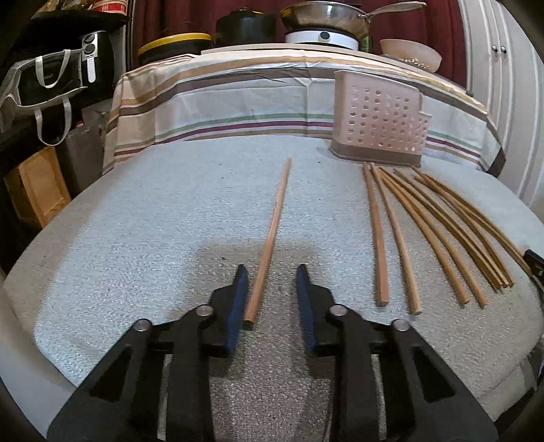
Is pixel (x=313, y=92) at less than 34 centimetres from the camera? No.
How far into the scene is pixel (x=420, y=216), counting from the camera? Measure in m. ~0.182 metres.
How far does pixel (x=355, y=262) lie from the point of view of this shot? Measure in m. ~0.136 metres.
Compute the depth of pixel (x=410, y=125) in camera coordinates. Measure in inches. ~10.7 inches.
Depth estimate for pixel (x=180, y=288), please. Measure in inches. ~4.6 inches.
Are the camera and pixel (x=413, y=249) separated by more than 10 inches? No.
